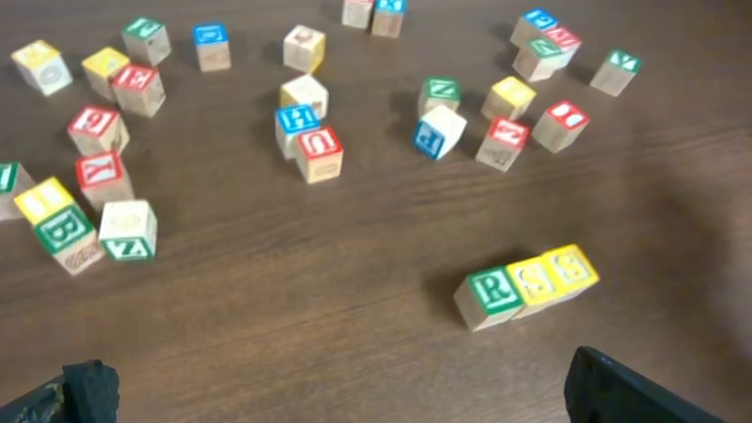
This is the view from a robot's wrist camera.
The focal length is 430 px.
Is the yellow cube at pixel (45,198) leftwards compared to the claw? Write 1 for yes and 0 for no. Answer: 1
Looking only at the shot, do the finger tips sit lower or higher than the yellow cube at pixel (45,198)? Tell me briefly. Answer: In the shot, the finger tips appear lower than the yellow cube at pixel (45,198).
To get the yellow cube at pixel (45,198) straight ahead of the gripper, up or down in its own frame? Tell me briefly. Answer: It's down.
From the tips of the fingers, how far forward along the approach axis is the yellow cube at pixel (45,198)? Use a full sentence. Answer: The forward distance from the fingertips along the gripper's axis to the yellow cube at pixel (45,198) is 20.7 centimetres.
